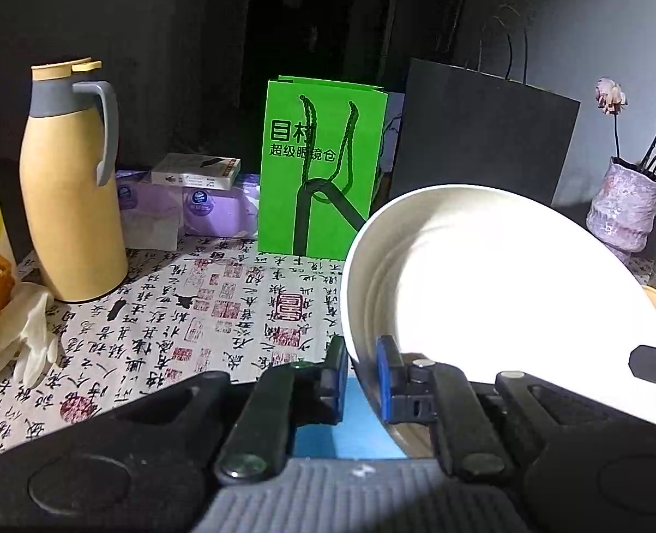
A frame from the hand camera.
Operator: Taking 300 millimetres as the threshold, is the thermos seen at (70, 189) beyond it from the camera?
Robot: Yes.
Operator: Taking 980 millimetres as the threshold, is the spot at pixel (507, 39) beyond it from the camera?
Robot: Yes.
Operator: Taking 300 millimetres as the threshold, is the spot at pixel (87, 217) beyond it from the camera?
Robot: Yes.
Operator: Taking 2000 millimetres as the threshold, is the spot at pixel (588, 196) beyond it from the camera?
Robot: No.
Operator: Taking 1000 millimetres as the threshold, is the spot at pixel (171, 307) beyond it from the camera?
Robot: No.
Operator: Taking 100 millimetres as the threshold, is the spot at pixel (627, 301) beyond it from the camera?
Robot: Yes.
